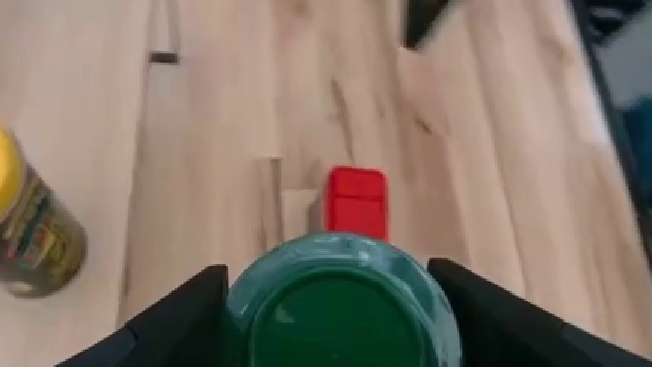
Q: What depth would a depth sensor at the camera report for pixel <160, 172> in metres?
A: Approx. 0.431 meters
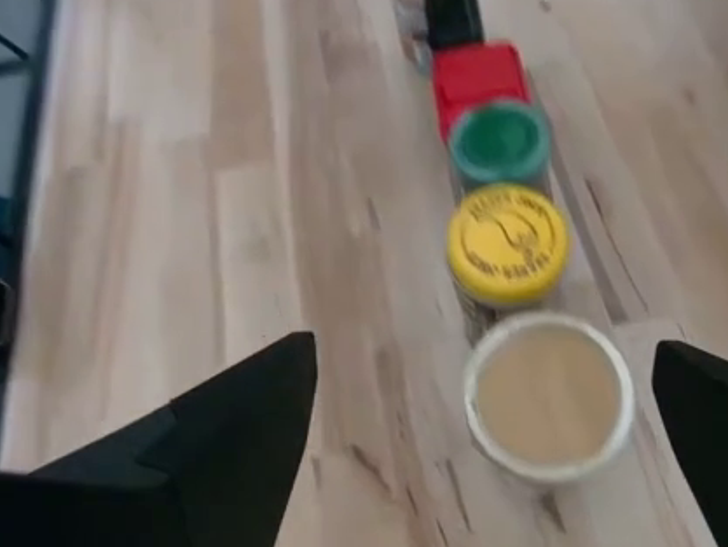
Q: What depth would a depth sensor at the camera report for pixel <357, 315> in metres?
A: Approx. 0.341 meters
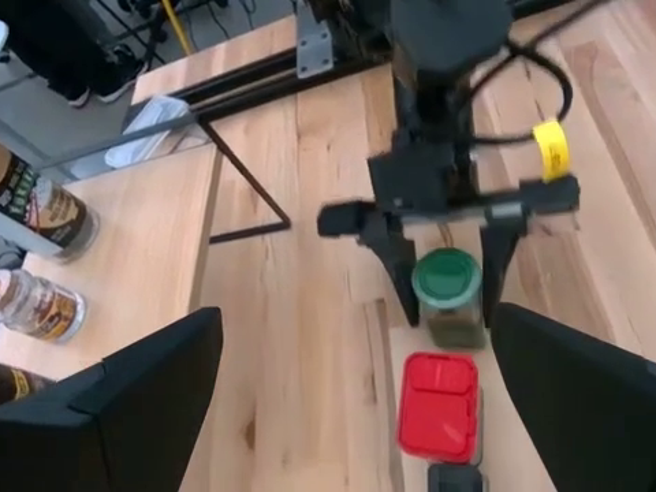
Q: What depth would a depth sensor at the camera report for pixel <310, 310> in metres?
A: Approx. 0.442 meters
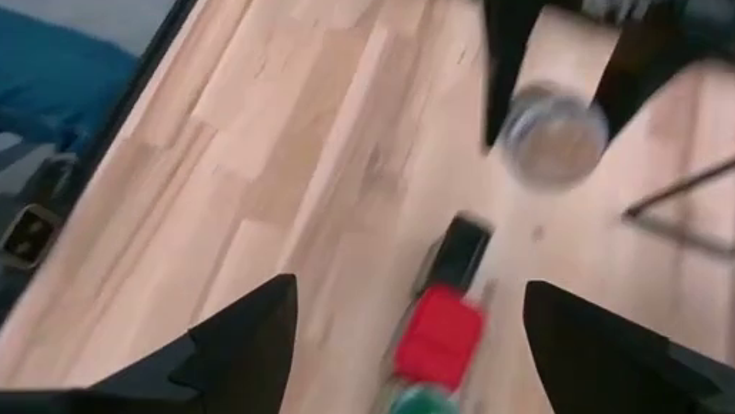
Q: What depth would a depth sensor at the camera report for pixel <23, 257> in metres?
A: Approx. 0.357 meters
